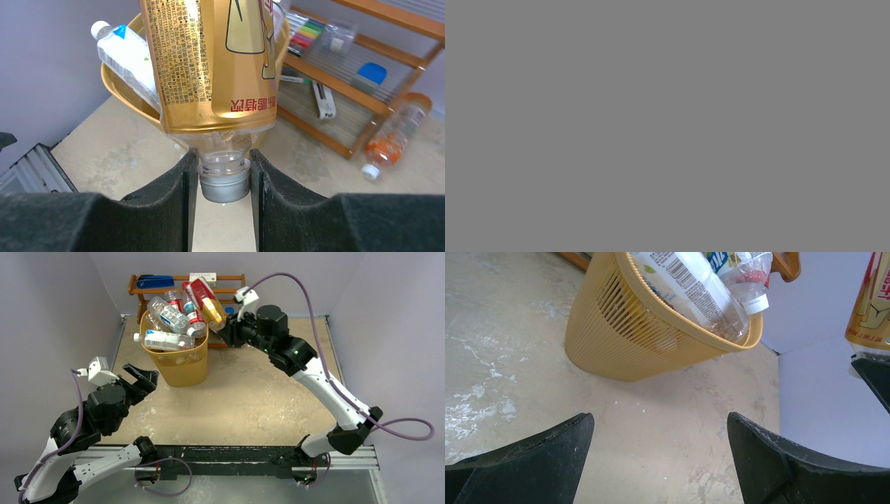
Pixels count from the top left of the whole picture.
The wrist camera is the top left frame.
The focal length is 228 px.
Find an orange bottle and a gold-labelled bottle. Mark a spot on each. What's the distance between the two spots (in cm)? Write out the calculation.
Orange bottle: pixel (395, 137), depth ~ 45.6 cm
Gold-labelled bottle: pixel (210, 63), depth ~ 10.1 cm
Gap in the image plane ~ 35.4 cm
Depth gap = 45.6 - 10.1 = 35.5 cm
Straight-line distance = sqrt(gap in the image plane**2 + depth gap**2) = sqrt(35.4**2 + 35.5**2) = 50.1 cm
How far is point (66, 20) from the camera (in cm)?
52.7
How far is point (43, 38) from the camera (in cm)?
51.4
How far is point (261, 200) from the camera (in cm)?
9.3
